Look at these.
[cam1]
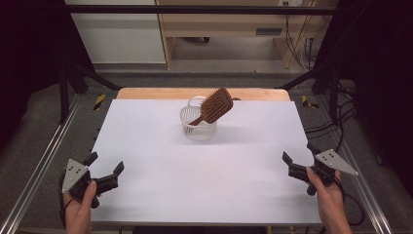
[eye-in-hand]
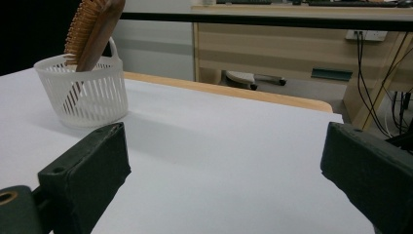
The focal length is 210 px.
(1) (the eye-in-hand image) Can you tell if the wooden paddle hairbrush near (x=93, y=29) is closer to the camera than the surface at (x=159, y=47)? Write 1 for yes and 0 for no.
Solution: 1
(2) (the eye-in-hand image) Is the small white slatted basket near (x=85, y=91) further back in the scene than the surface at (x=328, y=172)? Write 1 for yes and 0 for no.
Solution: 1
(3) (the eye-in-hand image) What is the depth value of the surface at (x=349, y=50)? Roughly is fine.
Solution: It's about 117 centimetres away.
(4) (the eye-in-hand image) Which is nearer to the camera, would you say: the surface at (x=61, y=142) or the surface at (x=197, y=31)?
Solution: The surface at (x=61, y=142), by the look of it.
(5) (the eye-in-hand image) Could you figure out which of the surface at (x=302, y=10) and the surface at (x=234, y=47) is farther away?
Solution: It would be the surface at (x=234, y=47).
